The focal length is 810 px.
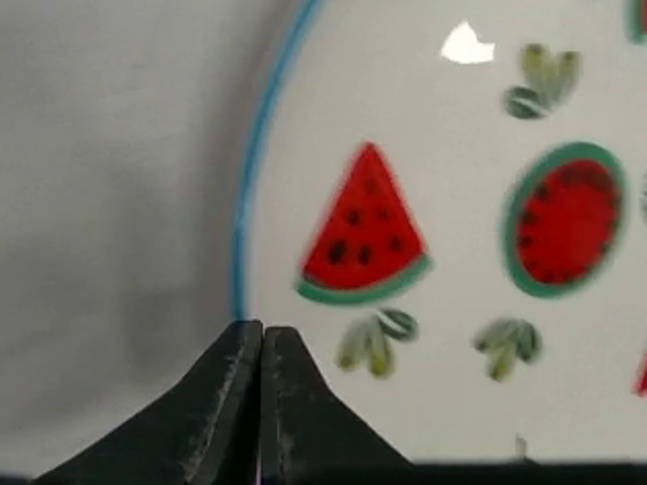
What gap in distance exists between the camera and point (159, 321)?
0.172 m

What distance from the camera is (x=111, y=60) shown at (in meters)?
0.151

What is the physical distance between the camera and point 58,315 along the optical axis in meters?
0.162

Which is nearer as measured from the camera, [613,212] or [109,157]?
[109,157]

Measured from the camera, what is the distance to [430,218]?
193mm

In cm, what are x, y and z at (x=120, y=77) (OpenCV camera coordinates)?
(-3.9, -3.2, 15.3)

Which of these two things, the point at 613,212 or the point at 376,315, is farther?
the point at 613,212

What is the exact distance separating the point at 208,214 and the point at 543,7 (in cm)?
9.3

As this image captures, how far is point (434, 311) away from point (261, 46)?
0.260 feet

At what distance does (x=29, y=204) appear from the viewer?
0.500 ft

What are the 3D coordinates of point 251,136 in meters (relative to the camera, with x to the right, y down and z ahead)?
(-0.015, -0.022, 0.167)

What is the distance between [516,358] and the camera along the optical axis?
219mm

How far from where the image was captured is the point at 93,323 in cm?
16.6

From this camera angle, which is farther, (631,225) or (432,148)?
(631,225)

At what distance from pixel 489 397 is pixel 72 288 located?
0.380 feet

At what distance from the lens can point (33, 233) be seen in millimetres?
154

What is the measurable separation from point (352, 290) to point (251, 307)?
2.5 centimetres

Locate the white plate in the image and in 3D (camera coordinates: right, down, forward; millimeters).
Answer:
(569,151), at (63, -23, 206)
